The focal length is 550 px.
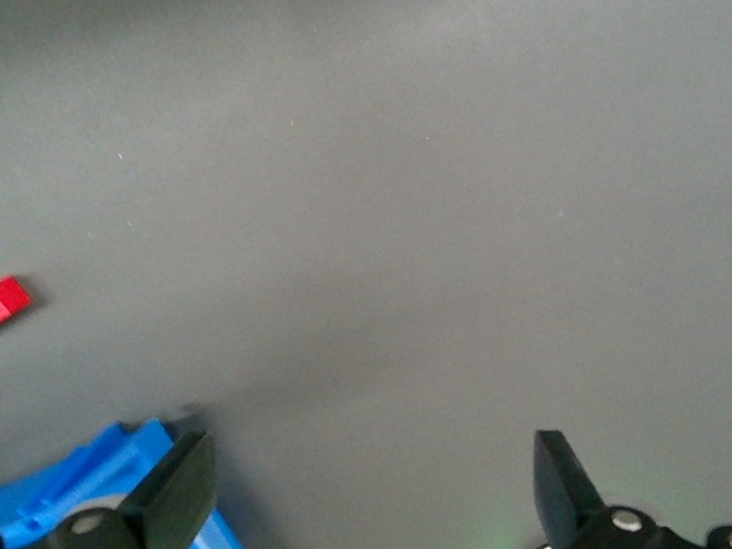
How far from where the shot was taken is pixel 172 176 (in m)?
0.564

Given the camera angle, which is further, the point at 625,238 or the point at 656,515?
the point at 656,515

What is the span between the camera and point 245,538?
0.710 meters

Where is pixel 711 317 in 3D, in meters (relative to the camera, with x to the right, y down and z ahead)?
(0.394, 0.049, 0.596)

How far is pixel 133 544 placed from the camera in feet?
0.342

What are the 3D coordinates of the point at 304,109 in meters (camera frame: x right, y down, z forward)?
(-0.060, -0.164, 0.539)

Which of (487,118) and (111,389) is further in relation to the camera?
(111,389)

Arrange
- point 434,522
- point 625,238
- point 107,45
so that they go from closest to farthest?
point 107,45 < point 625,238 < point 434,522

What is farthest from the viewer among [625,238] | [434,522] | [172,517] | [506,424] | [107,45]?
[434,522]

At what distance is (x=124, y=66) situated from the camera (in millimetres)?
532

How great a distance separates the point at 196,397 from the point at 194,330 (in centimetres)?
8.6

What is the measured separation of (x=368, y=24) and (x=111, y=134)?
27.7cm

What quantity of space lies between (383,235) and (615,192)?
0.817 ft

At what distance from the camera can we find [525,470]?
26.31 inches

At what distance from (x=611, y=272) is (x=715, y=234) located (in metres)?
0.119

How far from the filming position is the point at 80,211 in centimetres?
58.0

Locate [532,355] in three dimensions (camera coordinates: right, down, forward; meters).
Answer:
(0.192, 0.093, 0.618)

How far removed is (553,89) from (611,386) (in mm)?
348

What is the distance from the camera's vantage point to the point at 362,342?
0.618 meters

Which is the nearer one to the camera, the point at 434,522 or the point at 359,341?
the point at 359,341

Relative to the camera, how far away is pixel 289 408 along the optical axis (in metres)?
0.648

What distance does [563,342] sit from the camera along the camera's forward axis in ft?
2.005

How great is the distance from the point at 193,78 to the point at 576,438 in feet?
1.929
